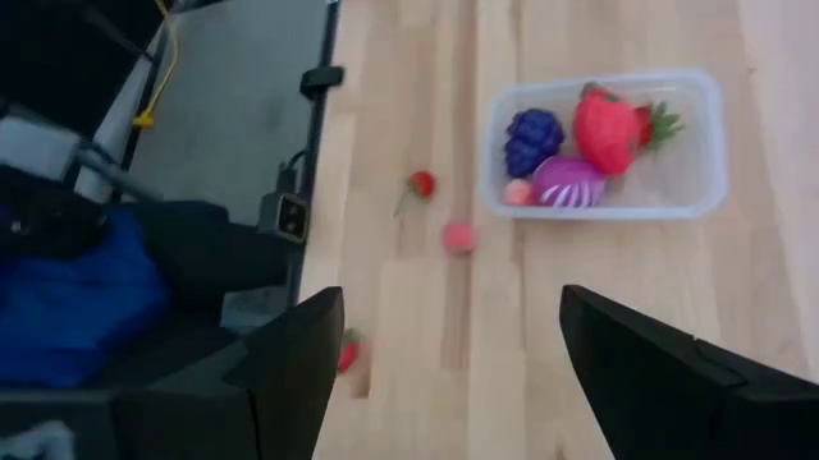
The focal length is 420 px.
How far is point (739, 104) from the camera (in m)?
0.341
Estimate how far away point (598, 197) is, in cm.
33.0
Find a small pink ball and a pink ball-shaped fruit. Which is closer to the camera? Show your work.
Small pink ball: pixel (458, 231), depth ≈ 37.4 cm
Pink ball-shaped fruit: pixel (567, 180), depth ≈ 32.6 cm
Depths: 32.6 < 37.4
Closer to the camera: pink ball-shaped fruit
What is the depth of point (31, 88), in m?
1.760
